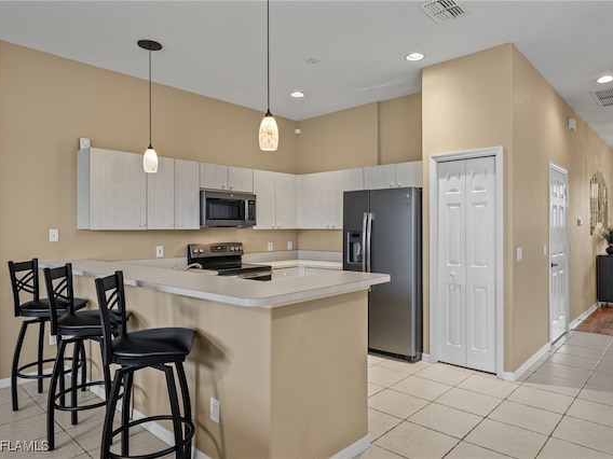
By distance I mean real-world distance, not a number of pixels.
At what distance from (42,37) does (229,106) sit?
2.19 metres

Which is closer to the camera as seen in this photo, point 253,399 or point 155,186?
point 253,399

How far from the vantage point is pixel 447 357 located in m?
4.11

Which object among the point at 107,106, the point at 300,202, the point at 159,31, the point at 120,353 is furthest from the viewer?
the point at 300,202

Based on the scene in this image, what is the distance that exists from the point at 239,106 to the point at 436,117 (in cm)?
262

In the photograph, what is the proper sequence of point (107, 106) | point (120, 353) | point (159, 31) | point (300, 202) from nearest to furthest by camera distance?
point (120, 353), point (159, 31), point (107, 106), point (300, 202)

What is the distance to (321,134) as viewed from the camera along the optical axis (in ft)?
19.9

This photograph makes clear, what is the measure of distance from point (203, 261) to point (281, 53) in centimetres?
248

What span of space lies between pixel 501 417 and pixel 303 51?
339 cm

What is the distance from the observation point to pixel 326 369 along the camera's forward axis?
7.86 ft

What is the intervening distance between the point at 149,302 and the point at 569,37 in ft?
12.9

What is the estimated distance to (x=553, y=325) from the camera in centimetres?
481

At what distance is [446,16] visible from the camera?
317 cm

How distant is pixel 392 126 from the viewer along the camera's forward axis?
528 centimetres

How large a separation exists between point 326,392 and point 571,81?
4.33 meters

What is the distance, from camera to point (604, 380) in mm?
3678

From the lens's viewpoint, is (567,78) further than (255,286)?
Yes

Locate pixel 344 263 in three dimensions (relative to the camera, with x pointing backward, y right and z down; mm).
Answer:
(-4812, 437, 386)

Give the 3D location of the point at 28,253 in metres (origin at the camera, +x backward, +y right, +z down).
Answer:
(-3.82, -2.44, 0.21)

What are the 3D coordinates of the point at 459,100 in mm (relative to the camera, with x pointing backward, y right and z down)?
(-3977, 1447, -1222)

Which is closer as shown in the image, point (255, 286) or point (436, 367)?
point (255, 286)

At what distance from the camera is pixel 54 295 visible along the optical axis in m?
2.74

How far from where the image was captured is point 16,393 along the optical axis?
3.21 m
